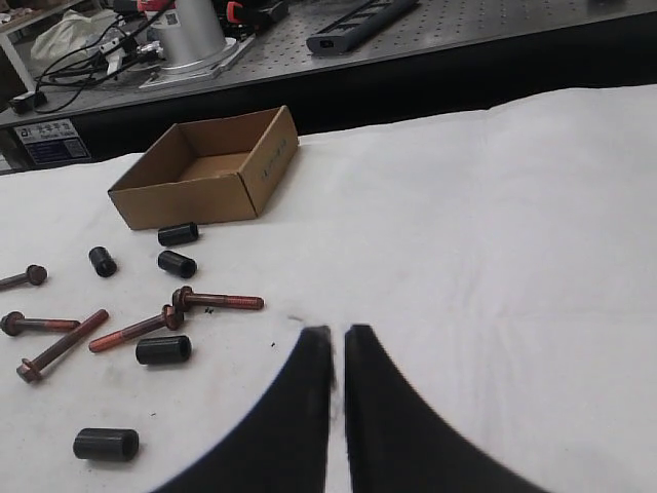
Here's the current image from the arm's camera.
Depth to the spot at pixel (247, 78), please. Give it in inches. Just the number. 27.0
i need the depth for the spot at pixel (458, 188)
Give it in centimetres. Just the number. 45.5
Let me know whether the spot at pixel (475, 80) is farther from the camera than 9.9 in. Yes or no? yes
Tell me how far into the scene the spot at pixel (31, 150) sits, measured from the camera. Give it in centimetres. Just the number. 81.6
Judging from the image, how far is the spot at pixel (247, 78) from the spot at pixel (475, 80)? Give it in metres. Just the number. 0.299
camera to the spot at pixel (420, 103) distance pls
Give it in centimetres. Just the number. 65.3
